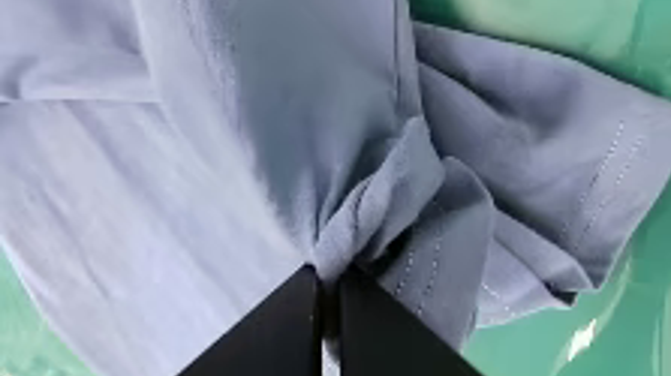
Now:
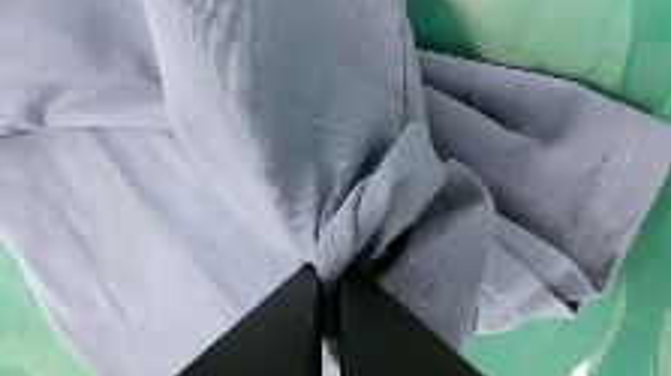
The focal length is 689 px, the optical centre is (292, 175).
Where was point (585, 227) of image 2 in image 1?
[584, 220]
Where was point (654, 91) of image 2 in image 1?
[662, 71]
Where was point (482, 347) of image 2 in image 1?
[477, 334]
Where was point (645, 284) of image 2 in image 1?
[647, 272]
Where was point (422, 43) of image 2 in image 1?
[417, 18]
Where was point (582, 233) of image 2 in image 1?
[581, 226]
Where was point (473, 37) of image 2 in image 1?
[471, 12]
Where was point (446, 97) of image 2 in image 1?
[442, 77]
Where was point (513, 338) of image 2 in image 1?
[508, 326]
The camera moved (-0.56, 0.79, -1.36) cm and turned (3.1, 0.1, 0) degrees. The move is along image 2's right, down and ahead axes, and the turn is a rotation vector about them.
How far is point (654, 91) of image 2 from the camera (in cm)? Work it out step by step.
In image 1: (662, 71)
Lens distortion: small
Without the rotation = (662, 71) rotated by (-3.1, -0.1, 0) degrees = (658, 109)
Disparity in y = 109 - 91 = 18 px
Pixels from centre = 109 - 175 = -66 px
Depth = (focal length * move down - pixels from centre * move ahead) / disparity = (689 * 0.79 - (-66) * (-1.36)) / 18 = (544.31 - 89.76) / 18 = 454.55 / 18 = 25.3 cm
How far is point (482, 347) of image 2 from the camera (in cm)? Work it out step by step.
In image 1: (477, 334)
Lens distortion: small
Without the rotation = (477, 334) rotated by (-3.1, -0.1, 0) degrees = (478, 374)
Disparity in y = 374 - 347 = 27 px
Pixels from centre = 374 - 175 = 199 px
Depth = (focal length * move down - pixels from centre * move ahead) / disparity = (689 * 0.79 - 199 * (-1.36)) / 27 = (544.31 - (-270.64)) / 27 = 814.95 / 27 = 30.2 cm
